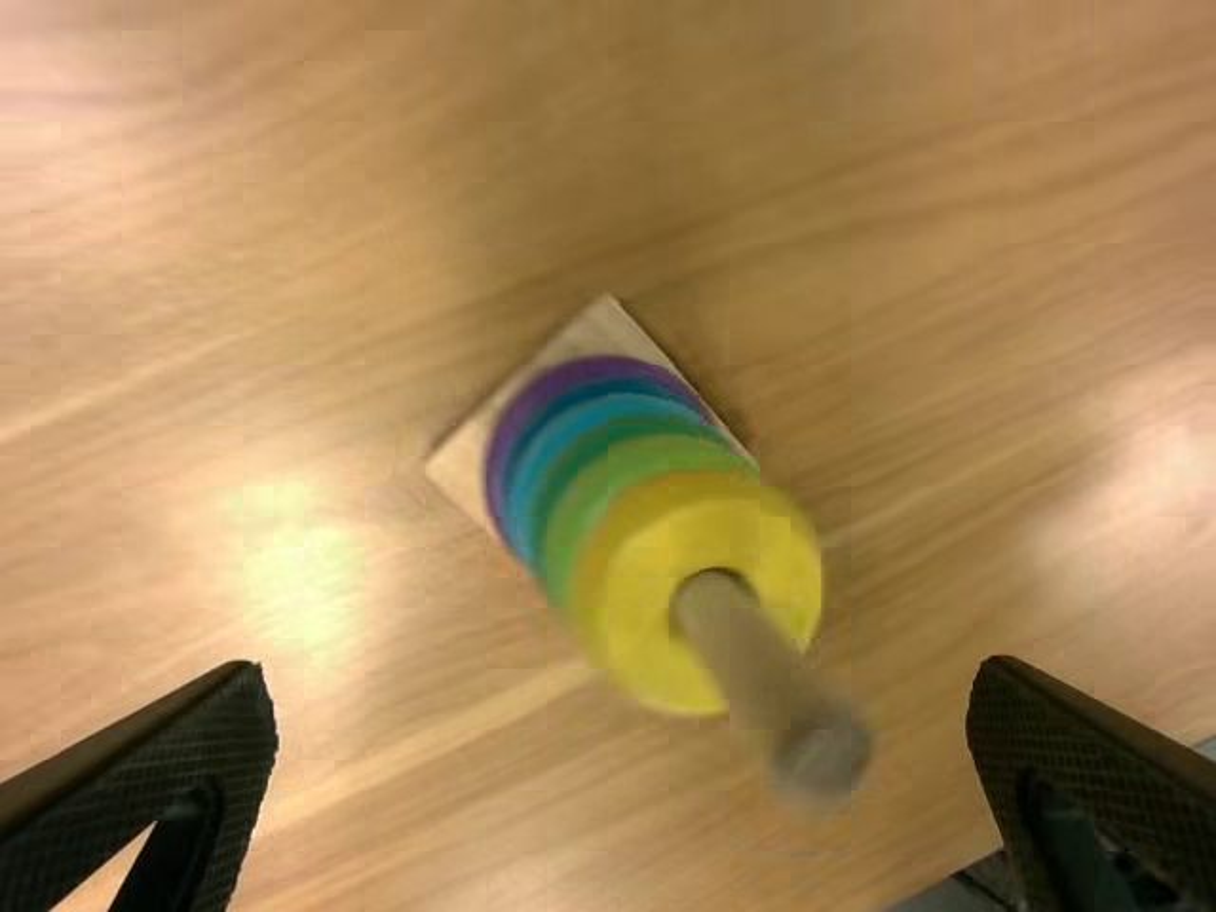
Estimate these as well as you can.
The peg at x=751, y=665 measures 1.3 cm across.
